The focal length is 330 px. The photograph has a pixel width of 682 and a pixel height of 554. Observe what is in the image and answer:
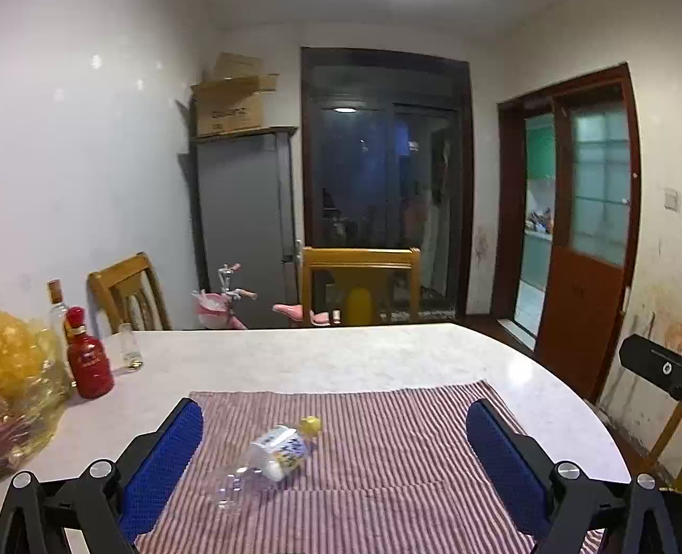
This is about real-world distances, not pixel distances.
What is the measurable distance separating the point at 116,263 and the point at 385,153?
2.353m

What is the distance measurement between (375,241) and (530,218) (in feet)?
5.125

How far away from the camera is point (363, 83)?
2536 mm

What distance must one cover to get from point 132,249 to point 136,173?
35.3 cm

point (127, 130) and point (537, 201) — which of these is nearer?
point (127, 130)

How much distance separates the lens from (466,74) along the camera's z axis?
243.9cm

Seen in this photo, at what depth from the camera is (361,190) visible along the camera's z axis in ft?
9.280

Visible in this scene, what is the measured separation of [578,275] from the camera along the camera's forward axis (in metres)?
1.783

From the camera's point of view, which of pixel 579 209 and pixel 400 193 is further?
pixel 400 193

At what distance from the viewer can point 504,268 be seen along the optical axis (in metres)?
2.911

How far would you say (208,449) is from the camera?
43.0 centimetres

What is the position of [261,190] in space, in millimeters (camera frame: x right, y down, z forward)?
(-477, -533, 1891)

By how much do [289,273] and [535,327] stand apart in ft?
7.601

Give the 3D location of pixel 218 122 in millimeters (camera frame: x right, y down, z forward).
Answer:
(-748, -982, 1771)

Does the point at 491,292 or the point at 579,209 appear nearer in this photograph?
the point at 579,209

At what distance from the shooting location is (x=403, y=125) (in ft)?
8.865

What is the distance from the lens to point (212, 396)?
1.894 ft
